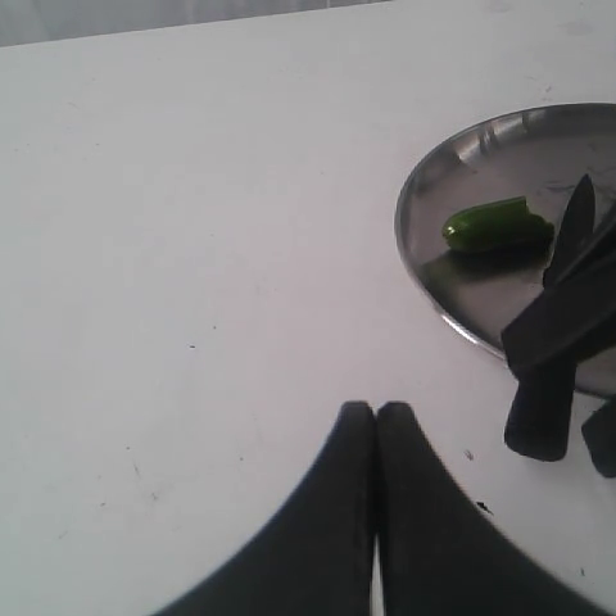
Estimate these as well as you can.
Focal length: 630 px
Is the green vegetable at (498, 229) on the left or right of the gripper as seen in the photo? The answer is right.
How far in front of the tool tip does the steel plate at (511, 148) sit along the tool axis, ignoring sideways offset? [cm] 33.6 cm.
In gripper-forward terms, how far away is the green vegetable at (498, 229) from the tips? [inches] That'd be 9.1 in.
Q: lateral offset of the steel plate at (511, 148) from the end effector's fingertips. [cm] Just about 9.6 cm right.
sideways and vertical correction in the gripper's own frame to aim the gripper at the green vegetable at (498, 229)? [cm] Shift 7.0 cm right and 2.4 cm down.
